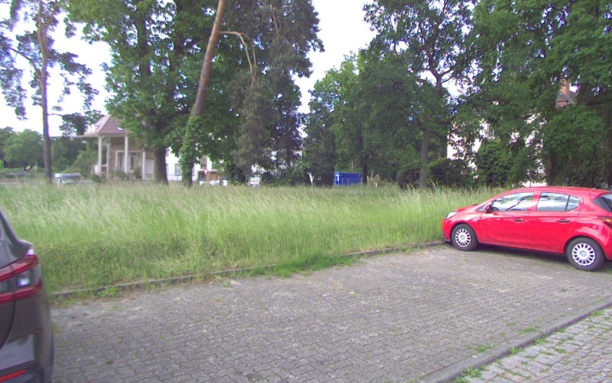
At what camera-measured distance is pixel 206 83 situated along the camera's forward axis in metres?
30.4

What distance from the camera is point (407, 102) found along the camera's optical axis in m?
34.6

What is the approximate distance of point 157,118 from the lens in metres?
28.9

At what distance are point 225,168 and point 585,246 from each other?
170ft

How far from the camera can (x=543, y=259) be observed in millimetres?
8976

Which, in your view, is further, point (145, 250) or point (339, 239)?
point (339, 239)

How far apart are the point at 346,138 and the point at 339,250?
53902 millimetres

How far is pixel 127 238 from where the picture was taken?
7471 mm

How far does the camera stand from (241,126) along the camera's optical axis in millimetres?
24521

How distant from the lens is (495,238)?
9.68 metres

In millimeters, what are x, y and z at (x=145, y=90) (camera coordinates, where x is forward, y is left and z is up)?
(27777, 9648, 5860)

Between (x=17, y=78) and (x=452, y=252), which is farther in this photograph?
(x=17, y=78)

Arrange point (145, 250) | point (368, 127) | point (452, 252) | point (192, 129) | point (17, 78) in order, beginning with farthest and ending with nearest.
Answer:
point (17, 78) → point (368, 127) → point (192, 129) → point (452, 252) → point (145, 250)

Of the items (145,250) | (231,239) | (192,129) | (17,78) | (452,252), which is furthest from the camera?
(17,78)

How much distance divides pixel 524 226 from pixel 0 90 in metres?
43.8

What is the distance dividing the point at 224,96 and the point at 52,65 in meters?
23.5

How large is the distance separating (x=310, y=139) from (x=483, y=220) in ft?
156

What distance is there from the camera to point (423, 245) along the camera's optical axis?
10.3 metres

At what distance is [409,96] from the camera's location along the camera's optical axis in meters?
29.8

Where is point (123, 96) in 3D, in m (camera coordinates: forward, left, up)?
(31.13, 12.29, 6.14)

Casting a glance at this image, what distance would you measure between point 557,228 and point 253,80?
739 inches

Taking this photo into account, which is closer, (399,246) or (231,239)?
(231,239)

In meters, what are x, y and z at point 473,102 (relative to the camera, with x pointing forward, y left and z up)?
(32.01, -11.89, 6.08)
